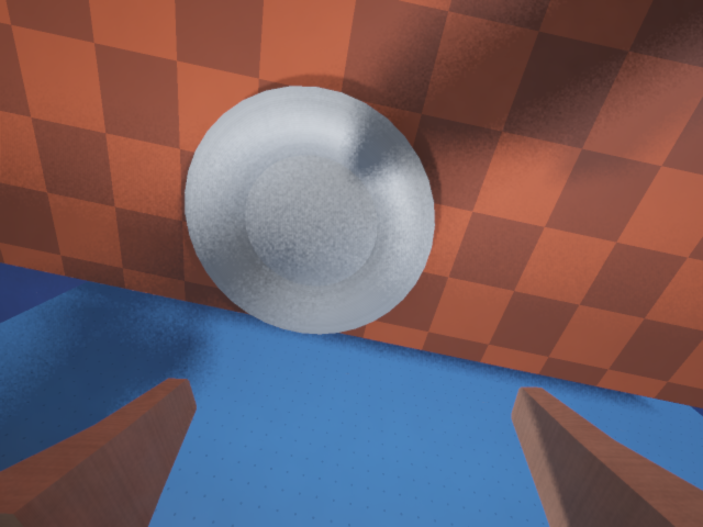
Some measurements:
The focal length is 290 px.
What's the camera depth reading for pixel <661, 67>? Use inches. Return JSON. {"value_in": 6.1}
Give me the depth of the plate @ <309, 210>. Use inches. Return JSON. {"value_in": 7.6}
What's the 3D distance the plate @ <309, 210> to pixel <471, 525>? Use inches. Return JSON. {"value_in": 13.4}
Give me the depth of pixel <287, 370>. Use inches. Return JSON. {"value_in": 16.3}
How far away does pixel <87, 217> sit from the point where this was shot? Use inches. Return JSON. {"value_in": 8.3}
